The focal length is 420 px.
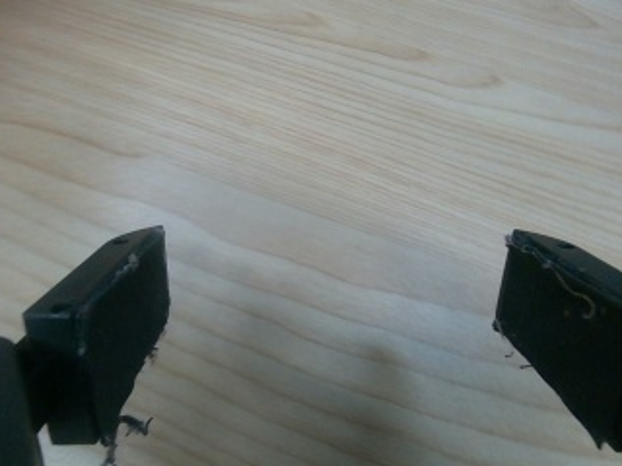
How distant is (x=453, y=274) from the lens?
14.2 cm

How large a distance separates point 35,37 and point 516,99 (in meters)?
0.198

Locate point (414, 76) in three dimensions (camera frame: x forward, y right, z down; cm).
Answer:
(18.2, 4.4, -6.7)

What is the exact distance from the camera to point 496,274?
5.72 inches

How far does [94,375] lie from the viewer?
0.064 meters

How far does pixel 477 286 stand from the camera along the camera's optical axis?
0.466 feet

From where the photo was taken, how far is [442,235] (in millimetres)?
148

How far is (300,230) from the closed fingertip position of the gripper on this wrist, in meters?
0.029

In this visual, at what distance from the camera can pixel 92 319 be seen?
2.51 inches

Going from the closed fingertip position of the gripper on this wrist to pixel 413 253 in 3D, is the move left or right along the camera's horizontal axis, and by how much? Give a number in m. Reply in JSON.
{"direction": "right", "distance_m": 0.031}

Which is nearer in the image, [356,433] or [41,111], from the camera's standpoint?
[356,433]

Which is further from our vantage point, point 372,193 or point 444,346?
point 372,193

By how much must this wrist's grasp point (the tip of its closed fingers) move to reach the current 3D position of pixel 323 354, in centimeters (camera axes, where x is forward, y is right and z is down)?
(1.0, 0.0, 2.9)

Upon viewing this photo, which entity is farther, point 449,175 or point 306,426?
point 449,175

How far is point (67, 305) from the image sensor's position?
0.203 ft

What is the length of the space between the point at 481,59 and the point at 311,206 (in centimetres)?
11.6

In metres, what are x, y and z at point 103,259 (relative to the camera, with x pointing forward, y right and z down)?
(0.077, -0.039, 0.005)

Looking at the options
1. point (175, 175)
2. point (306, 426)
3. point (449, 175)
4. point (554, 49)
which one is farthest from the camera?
point (554, 49)

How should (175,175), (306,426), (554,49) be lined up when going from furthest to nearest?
(554,49) > (175,175) > (306,426)

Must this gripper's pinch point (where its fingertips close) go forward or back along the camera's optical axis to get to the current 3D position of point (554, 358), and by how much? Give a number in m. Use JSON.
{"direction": "back", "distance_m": 0.031}

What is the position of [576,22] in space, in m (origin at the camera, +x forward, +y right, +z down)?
(0.219, 0.135, -0.107)

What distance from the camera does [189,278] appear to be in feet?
0.413

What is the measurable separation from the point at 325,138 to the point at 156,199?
0.214 feet

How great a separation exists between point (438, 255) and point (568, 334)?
2.67 inches

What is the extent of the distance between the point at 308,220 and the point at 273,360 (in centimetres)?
4.7

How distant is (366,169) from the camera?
0.510 feet

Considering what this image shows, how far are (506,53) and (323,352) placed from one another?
166mm
